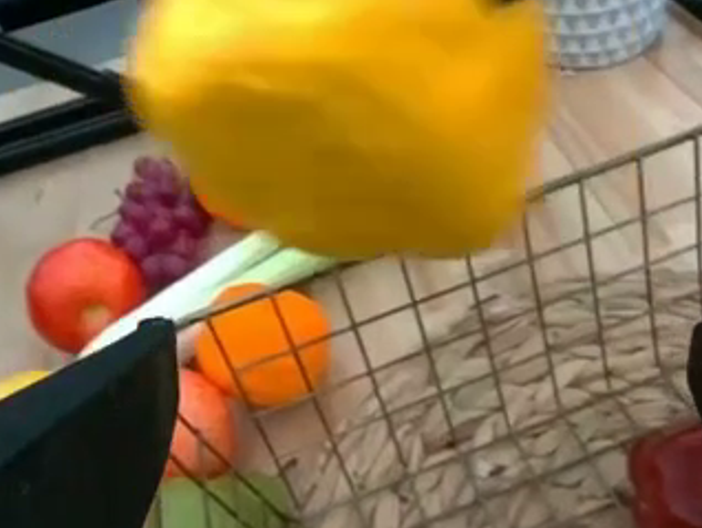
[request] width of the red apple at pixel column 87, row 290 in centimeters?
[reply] 6.9 cm.
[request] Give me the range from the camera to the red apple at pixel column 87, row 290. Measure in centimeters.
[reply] 44.1 cm.
